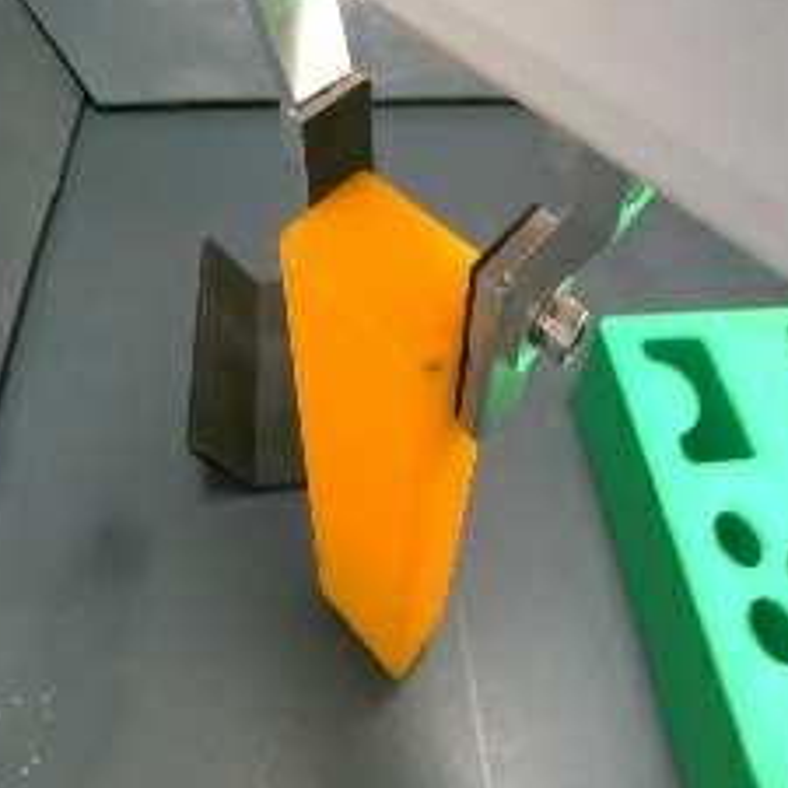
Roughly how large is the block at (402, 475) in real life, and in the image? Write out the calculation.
Actual size ≈ 16.3 cm
Opposite edges: (369, 176), (422, 645)
Size in the image = √((422 − 369)² + (645 − 176)²) = 472 px
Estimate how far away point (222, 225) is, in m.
0.398
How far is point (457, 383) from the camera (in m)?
0.140
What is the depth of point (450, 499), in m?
0.186
